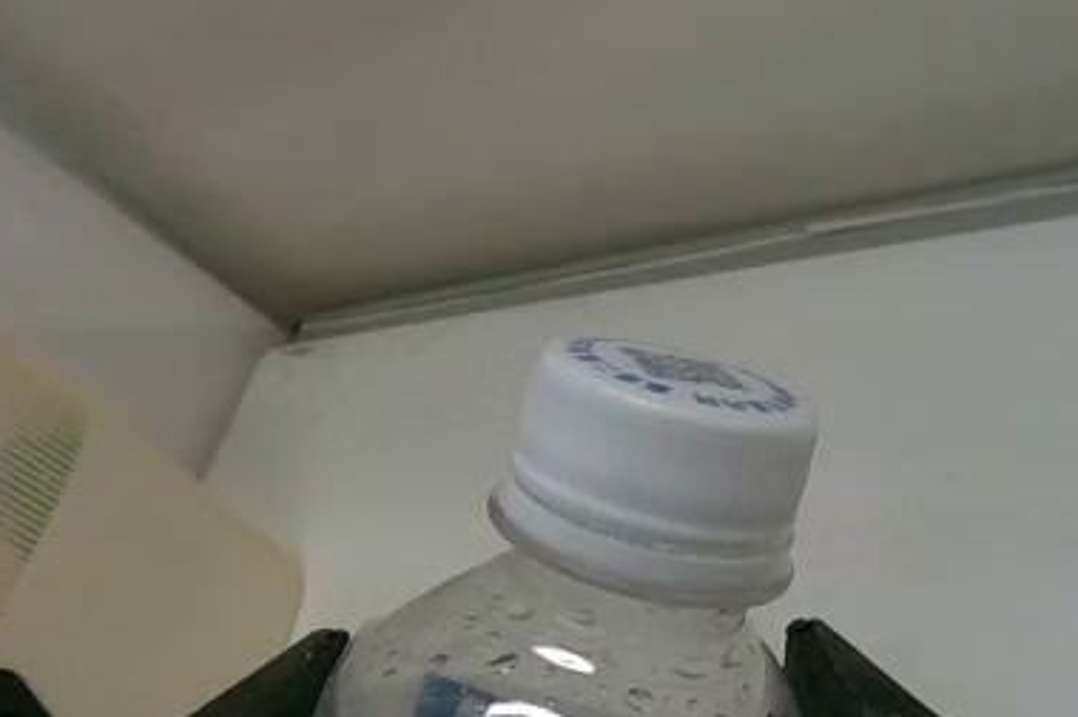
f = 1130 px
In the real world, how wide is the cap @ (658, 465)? 3.1 centimeters
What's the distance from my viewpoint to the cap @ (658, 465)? 11.5 centimeters
